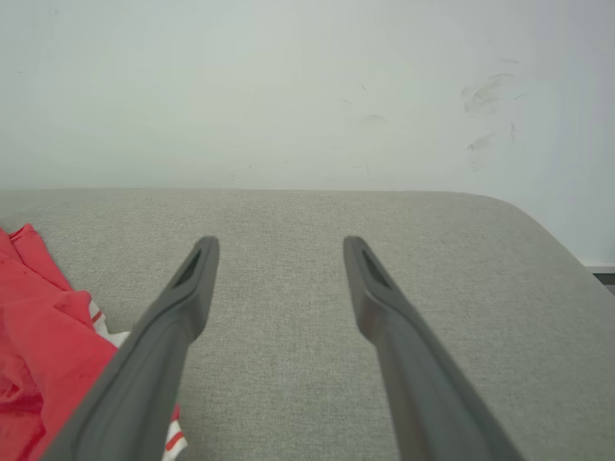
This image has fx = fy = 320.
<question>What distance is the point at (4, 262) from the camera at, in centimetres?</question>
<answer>Around 28.1 cm</answer>
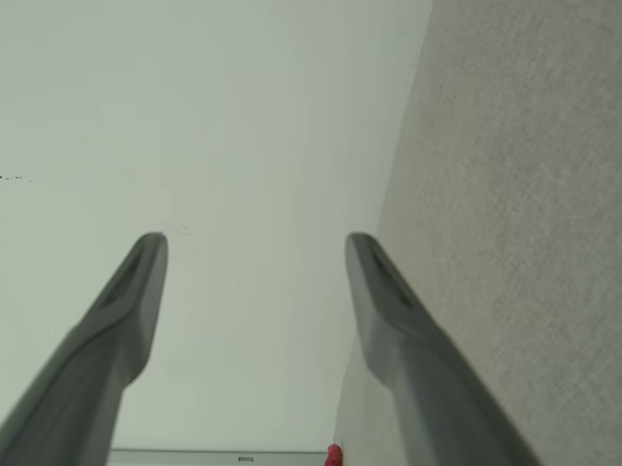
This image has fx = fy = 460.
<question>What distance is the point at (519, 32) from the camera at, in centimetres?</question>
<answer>Around 23.4 cm</answer>
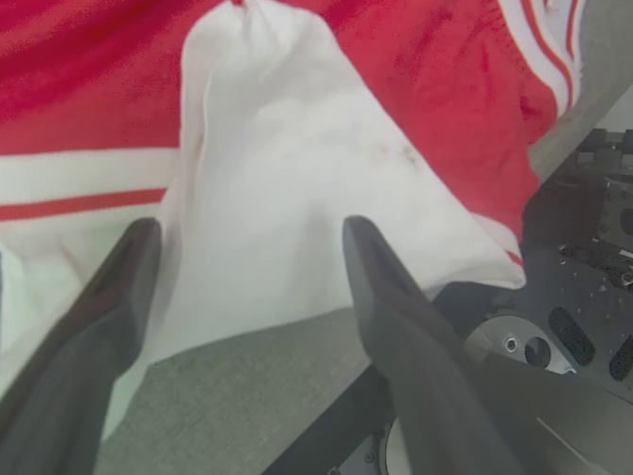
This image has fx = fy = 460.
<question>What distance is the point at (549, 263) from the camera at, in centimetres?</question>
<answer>Around 41.5 cm</answer>
